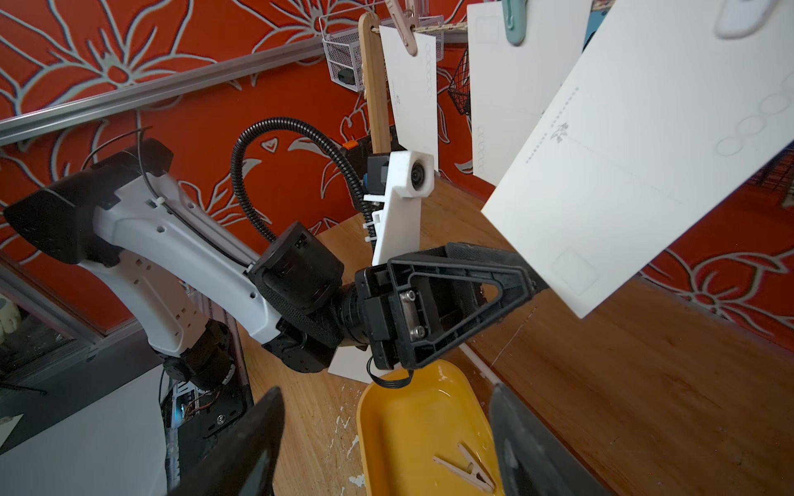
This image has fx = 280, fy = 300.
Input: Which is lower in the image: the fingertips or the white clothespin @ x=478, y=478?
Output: the white clothespin @ x=478, y=478
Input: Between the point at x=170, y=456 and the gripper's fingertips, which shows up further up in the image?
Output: the gripper's fingertips
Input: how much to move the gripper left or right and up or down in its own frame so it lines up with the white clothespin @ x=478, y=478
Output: right 11.6 centimeters, then down 33.4 centimeters
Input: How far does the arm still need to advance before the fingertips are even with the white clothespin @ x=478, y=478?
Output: 13.5 centimeters
